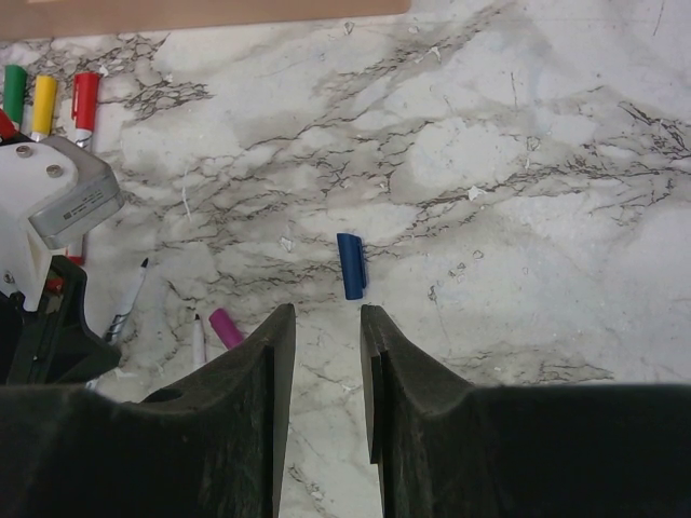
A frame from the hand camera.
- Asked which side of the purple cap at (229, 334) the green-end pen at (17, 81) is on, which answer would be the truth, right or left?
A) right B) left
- B
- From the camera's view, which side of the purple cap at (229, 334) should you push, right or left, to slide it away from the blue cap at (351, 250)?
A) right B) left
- A
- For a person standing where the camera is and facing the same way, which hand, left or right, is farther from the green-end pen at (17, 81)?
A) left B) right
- B
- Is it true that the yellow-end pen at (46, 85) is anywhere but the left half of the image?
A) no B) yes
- A
